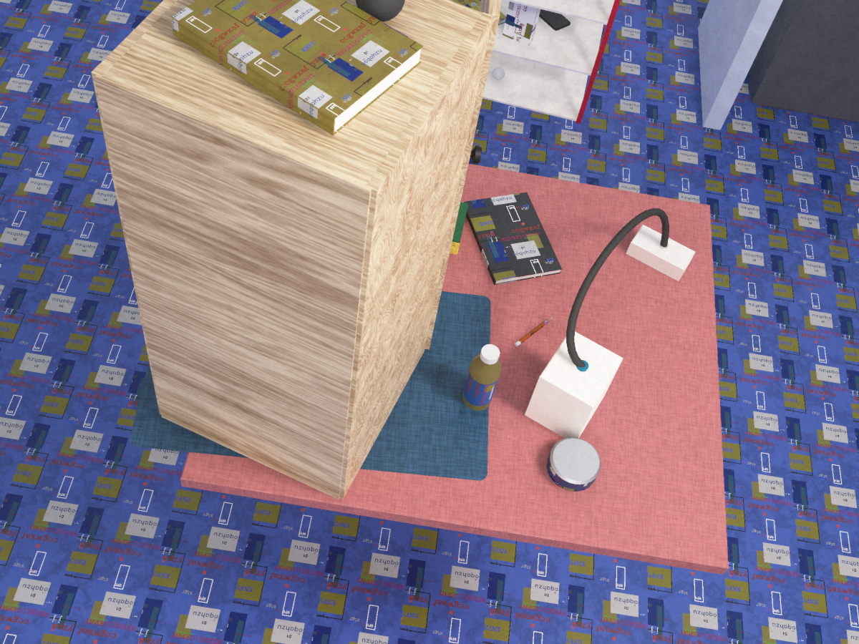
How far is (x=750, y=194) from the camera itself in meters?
3.30

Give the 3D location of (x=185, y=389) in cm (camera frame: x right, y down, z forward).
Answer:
(-36.7, 10.2, 153.8)

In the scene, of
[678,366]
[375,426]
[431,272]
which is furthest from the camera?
[678,366]

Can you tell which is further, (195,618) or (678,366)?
(195,618)

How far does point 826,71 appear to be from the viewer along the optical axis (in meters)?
3.40

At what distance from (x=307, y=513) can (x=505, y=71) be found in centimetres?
174.6

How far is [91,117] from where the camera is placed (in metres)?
3.15

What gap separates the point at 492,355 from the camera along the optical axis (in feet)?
5.32

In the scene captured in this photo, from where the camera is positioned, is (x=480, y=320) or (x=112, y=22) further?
(x=112, y=22)

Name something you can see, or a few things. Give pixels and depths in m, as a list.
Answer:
- bottle (482, 378): 1.647 m
- can (573, 464): 1.651 m

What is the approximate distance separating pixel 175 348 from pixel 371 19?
57.4 centimetres

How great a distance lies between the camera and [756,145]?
343.0 centimetres

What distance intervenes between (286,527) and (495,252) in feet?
3.14

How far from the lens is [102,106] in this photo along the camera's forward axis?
1.10 meters

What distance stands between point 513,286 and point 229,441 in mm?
603

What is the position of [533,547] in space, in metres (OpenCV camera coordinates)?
(0.256, 0.554, 2.510)

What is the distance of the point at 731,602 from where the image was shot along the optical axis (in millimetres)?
2488

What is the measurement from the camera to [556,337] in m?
1.83
